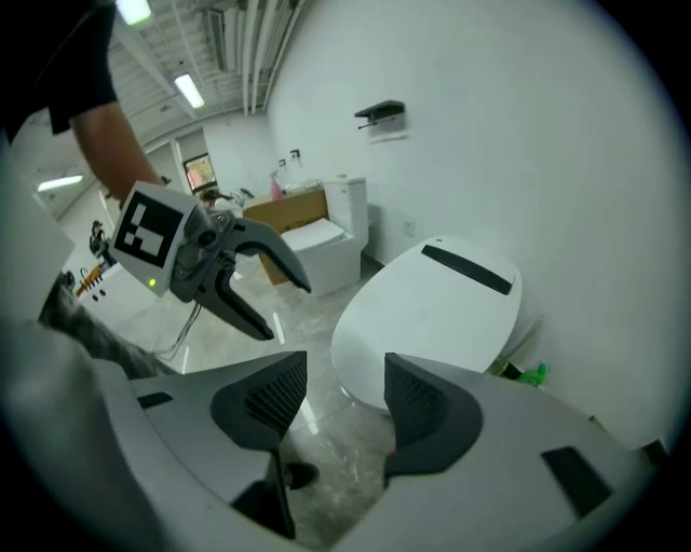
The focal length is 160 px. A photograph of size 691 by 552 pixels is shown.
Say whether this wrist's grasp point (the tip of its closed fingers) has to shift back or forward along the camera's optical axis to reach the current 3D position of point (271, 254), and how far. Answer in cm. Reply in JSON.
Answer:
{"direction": "forward", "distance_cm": 6.4}

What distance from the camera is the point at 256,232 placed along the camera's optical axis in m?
0.160

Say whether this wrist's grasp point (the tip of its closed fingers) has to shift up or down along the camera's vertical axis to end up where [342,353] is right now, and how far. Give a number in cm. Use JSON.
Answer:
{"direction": "down", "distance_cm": 12.6}

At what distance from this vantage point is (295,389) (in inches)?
3.21

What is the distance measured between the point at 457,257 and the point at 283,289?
123.1 cm

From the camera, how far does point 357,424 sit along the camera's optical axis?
1.777ft

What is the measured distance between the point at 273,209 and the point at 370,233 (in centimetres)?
76.0

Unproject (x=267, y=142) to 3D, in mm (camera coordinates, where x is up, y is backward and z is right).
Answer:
(3566, -3451, -2080)

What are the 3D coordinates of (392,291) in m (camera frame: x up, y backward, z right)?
(-0.049, -0.459, 0.138)

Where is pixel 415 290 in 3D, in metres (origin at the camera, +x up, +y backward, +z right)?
(-0.046, -0.446, 0.203)

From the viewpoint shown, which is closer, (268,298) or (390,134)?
(390,134)

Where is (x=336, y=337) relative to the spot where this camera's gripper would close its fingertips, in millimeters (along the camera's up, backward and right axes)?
(-101, -275, -13)

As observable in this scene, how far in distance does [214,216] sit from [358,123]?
1.204m

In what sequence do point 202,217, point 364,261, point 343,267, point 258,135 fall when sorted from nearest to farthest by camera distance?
1. point 202,217
2. point 343,267
3. point 364,261
4. point 258,135

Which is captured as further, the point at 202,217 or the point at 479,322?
the point at 479,322

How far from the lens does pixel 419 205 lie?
76.8 cm

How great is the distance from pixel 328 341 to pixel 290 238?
0.683 metres

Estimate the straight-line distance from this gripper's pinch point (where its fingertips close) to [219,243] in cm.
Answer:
14.7

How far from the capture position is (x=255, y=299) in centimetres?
125.7

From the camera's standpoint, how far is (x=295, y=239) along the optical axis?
39.85 inches

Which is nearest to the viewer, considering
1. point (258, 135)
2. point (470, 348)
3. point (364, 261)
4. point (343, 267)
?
point (470, 348)

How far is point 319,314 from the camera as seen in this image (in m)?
1.065

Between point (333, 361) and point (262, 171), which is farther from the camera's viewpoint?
point (262, 171)

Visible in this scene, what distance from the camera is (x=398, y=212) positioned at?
3.029 feet

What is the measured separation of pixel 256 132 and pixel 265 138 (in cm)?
30.5

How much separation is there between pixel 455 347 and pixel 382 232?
962 millimetres

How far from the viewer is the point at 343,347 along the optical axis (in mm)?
360
